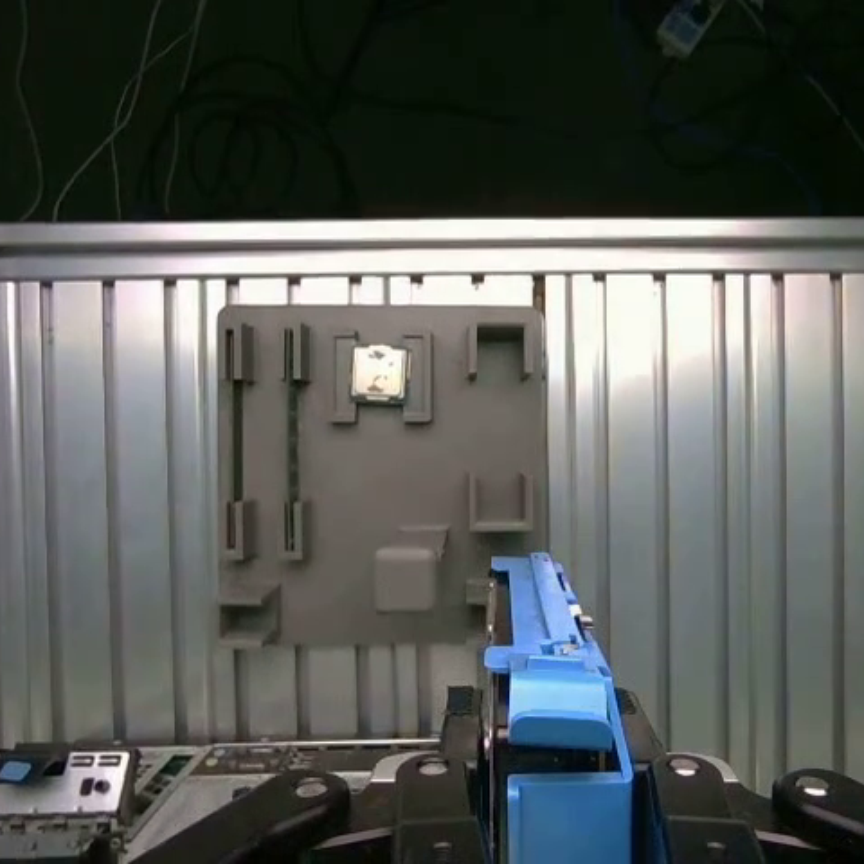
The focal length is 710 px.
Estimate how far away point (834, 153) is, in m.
1.285
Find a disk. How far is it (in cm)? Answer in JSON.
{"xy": [546, 693], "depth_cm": 12.2}
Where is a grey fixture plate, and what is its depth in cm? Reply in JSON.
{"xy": [382, 468], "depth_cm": 45.3}
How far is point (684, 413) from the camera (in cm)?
46.6
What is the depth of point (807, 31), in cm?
127.4
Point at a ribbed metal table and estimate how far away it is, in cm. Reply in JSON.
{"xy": [792, 468], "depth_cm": 46.9}
